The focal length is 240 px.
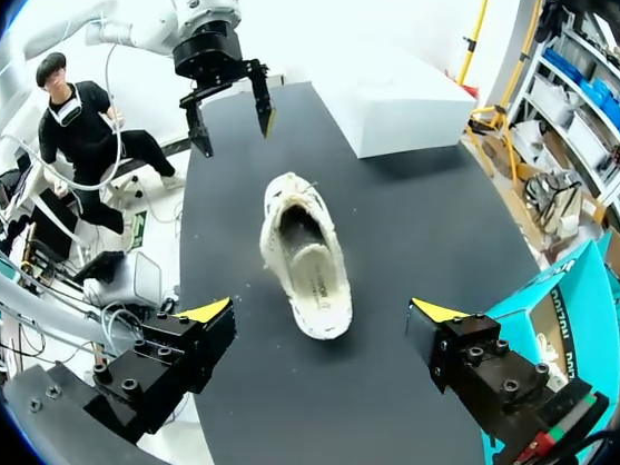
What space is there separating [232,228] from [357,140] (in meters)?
0.295

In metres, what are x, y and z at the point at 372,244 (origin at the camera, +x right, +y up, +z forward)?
(0.100, -0.019, 0.368)

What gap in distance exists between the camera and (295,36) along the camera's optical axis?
108.8 centimetres

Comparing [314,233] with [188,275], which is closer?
[314,233]

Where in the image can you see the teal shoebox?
(572, 304)

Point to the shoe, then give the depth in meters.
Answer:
(305, 251), 0.275 meters

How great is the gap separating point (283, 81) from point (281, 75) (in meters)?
0.039

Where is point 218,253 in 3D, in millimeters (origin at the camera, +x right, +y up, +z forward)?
(-152, -35, 370)

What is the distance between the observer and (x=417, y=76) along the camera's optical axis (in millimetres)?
494

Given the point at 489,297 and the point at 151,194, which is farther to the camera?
the point at 151,194

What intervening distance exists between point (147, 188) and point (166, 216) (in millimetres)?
396

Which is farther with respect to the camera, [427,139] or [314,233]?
[427,139]

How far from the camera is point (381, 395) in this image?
10.00 inches

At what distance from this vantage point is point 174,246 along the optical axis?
1.210 meters

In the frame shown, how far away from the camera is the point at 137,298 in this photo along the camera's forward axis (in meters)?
0.795

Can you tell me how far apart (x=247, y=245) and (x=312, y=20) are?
1.459 m

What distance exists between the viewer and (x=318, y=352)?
0.292m

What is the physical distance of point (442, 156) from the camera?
1.535 ft

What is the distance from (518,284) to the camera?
30.6 cm
